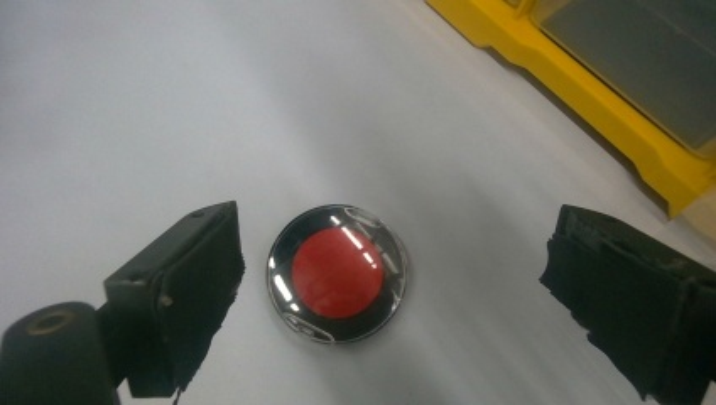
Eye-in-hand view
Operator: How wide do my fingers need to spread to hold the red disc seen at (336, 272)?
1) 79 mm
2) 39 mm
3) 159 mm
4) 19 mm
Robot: 2
